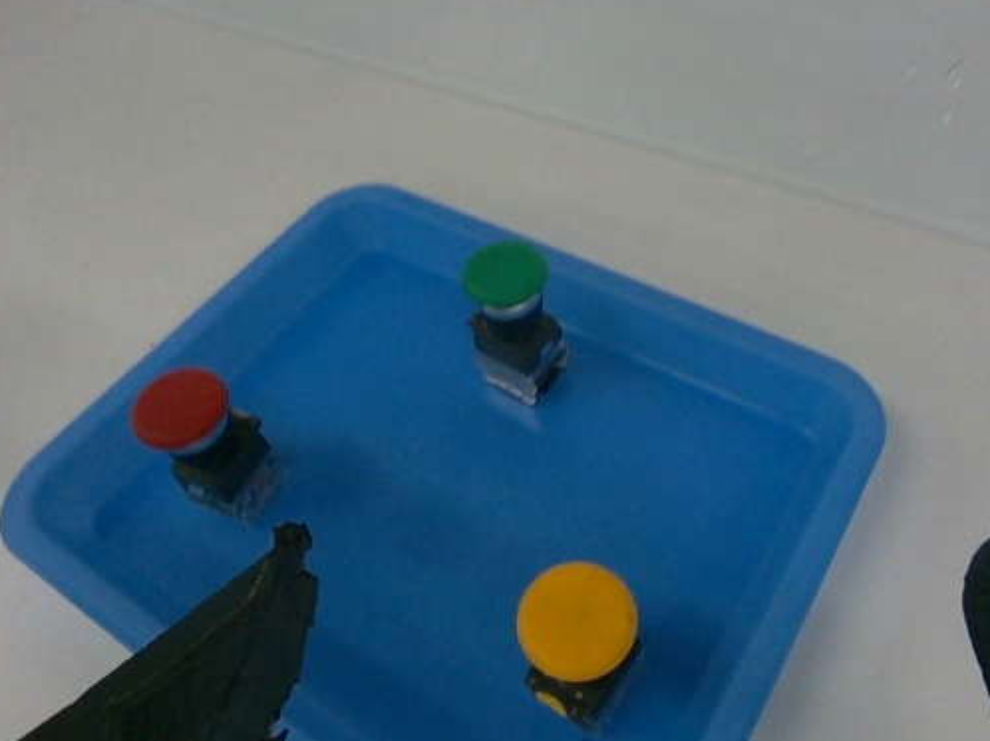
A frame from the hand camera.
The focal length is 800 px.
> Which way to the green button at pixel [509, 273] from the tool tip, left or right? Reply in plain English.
Looks like left.
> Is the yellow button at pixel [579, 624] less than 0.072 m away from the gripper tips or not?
No.
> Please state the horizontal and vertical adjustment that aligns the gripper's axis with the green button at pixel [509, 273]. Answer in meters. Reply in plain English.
Move 0.034 m left and 0.056 m down.
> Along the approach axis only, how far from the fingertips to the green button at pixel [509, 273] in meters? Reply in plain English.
About 0.245 m.
